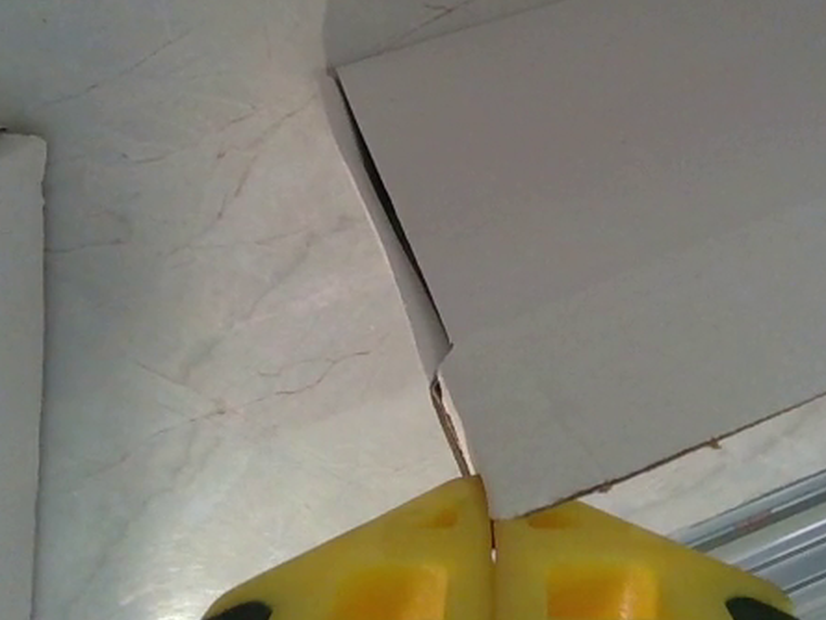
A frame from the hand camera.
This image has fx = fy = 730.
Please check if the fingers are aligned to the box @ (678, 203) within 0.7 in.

No

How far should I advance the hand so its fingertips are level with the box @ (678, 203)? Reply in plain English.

Counting only the direction the gripper points, the box @ (678, 203) is ahead of the jaw tips by 46 mm.

